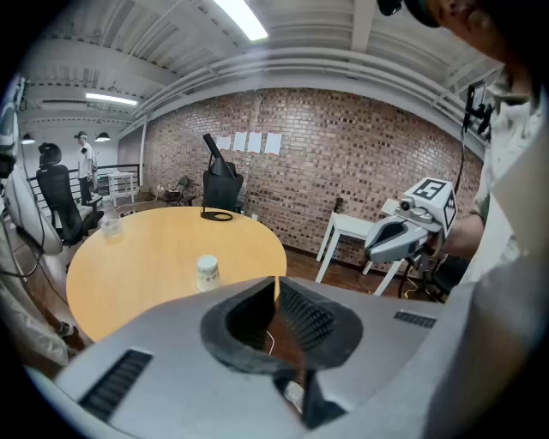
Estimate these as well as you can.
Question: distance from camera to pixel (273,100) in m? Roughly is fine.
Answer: 1.5

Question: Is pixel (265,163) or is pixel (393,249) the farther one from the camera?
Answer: pixel (265,163)

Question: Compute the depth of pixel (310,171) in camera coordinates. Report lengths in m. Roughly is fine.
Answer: 1.6

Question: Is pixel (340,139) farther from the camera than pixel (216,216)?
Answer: yep

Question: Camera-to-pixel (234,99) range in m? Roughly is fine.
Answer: 1.6

